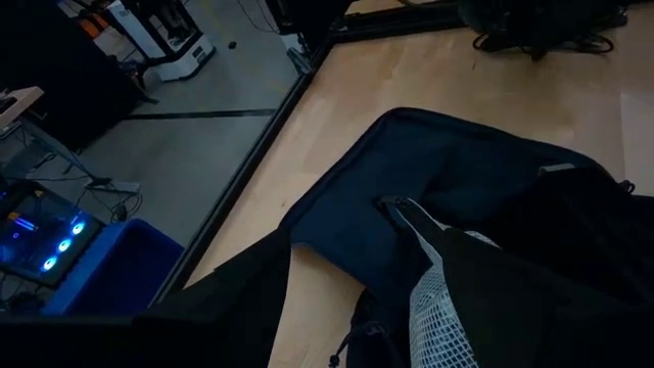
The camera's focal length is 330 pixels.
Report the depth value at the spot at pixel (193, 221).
1.956 m.
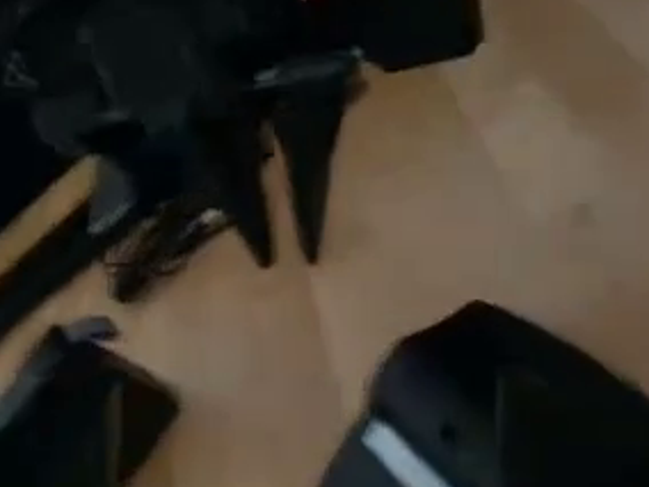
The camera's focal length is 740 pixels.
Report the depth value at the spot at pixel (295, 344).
0.463 m.
